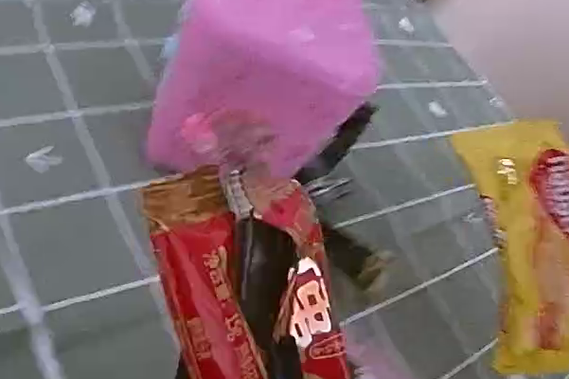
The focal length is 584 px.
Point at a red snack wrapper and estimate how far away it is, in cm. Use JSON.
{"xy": [212, 318], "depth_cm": 9.8}
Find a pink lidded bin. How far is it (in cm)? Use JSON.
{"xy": [260, 81], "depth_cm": 21.9}
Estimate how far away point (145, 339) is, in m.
0.223
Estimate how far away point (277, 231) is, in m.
0.111
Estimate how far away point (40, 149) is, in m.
0.251
